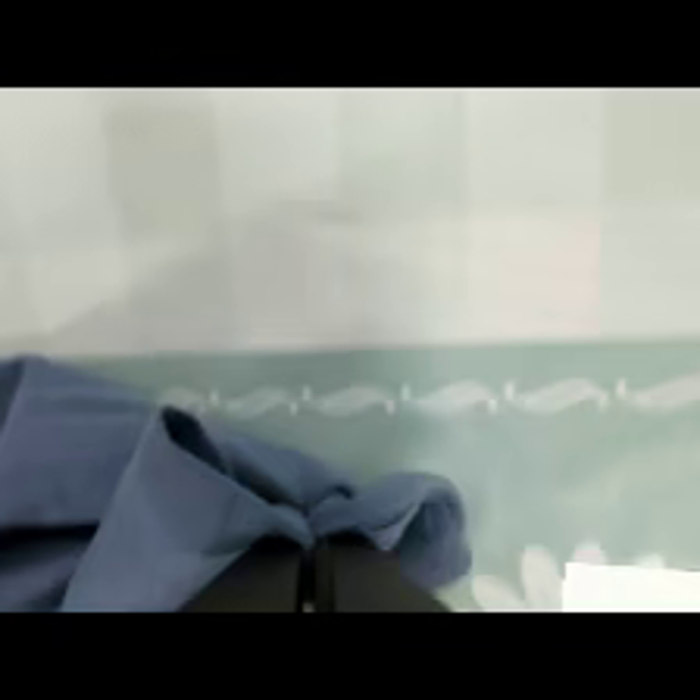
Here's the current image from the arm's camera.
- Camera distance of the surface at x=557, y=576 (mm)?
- 283 millimetres
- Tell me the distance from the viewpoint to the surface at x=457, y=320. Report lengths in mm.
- 251 millimetres
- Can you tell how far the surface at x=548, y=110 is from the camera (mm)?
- 220 millimetres
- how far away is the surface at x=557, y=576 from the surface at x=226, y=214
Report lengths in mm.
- 189 millimetres
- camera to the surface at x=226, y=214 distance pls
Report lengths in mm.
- 252 millimetres
